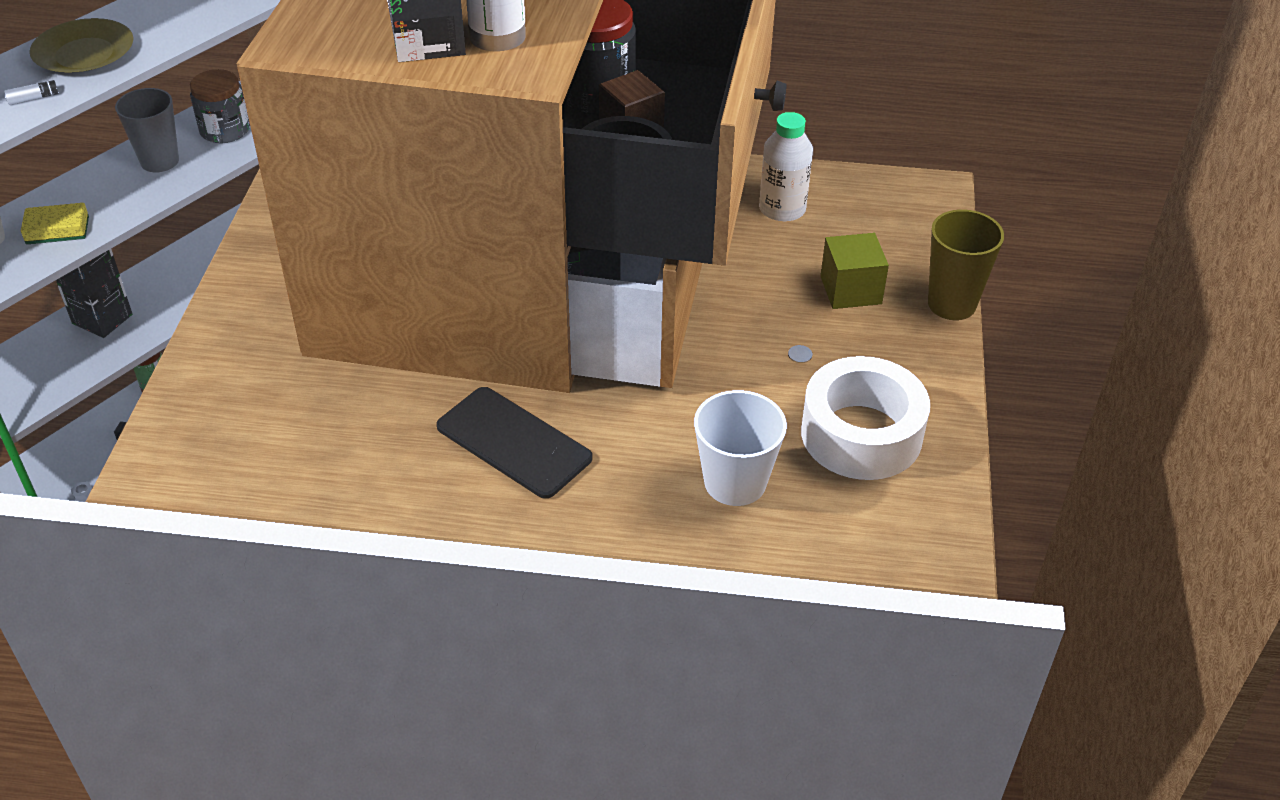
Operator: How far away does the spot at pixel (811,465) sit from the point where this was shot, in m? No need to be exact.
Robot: 1.3
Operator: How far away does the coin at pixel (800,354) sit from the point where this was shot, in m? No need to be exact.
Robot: 1.4
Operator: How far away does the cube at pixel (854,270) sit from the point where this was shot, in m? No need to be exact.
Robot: 1.5
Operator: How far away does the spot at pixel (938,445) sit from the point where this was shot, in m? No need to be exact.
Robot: 1.4
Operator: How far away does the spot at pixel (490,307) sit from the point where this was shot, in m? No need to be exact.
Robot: 1.3
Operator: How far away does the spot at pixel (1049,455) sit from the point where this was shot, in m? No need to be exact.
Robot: 2.6
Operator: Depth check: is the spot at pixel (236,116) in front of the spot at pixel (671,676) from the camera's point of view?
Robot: no
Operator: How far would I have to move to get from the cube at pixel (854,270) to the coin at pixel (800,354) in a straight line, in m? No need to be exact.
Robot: 0.1
